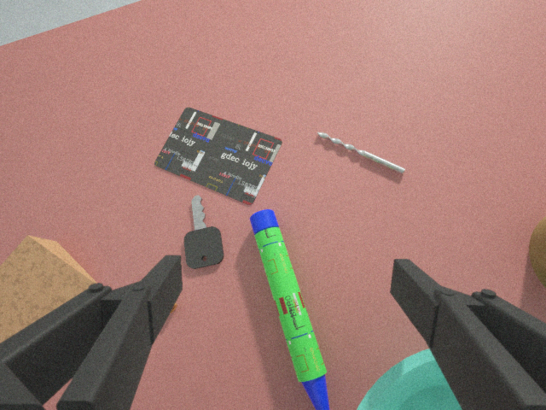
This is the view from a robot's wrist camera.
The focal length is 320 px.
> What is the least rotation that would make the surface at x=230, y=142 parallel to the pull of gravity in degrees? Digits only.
90
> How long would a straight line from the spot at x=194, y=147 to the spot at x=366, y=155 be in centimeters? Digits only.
12.6
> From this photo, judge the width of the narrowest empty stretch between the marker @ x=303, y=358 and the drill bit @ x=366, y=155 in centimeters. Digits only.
6.4
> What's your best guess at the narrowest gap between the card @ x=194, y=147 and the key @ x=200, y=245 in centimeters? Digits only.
0.8
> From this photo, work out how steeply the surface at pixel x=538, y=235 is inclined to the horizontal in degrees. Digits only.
85
